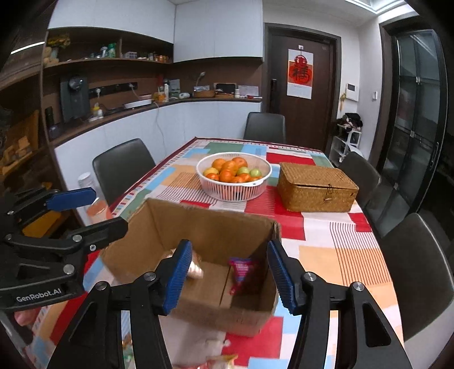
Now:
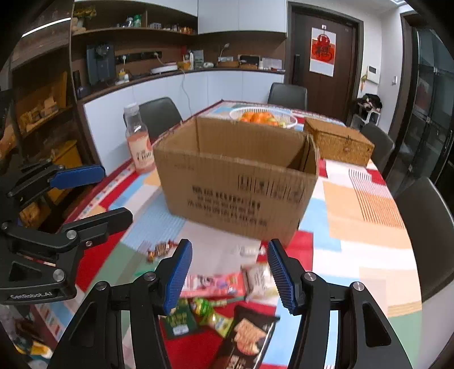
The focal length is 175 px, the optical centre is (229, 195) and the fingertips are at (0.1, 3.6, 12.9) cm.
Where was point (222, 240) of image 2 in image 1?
[183, 329]
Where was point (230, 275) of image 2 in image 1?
[194, 365]
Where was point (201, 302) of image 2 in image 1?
out of view
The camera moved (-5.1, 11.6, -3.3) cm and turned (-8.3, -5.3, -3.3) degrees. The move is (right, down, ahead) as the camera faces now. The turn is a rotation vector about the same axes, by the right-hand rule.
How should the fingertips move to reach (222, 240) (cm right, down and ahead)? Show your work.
In image 1: (183, 329)
Lens distortion: too large to triangulate
Estimated depth ≈ 29.6 cm
Right of the camera ≈ -1.3 cm
Down from the camera ≈ 7.8 cm
Offset = (right, down, depth) - fingertips = (-1.3, 7.8, 29.6) - (0.1, 3.6, 12.9) = (-1.4, 4.2, 16.7) cm
Between the fingers? no
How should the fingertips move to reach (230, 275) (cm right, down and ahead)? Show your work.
In image 1: (194, 365)
Lens distortion: too large to triangulate
Estimated depth ≈ 24.0 cm
Right of the camera ≈ 0.2 cm
Down from the camera ≈ 11.7 cm
Offset = (right, down, depth) - fingertips = (0.2, 11.7, 24.0) - (0.1, 3.6, 12.9) = (0.1, 8.1, 11.1) cm
Between the fingers? no
